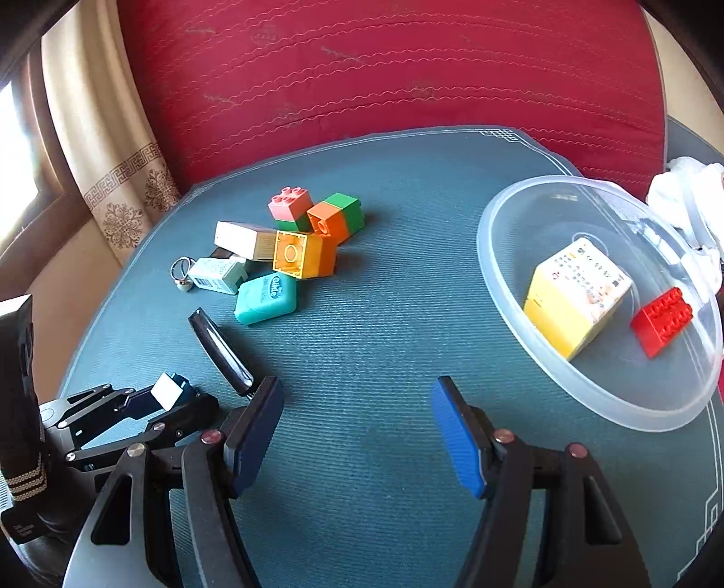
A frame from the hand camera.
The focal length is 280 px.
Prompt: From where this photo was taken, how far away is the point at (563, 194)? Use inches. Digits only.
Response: 7.3

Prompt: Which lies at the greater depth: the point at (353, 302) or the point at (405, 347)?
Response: point at (353, 302)

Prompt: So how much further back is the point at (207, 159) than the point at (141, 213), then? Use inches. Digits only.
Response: 3.2

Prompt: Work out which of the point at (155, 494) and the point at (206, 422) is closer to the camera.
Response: point at (155, 494)

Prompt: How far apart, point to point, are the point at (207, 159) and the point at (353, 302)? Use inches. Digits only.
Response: 26.7

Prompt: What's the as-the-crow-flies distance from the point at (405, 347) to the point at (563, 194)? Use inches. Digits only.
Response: 8.1

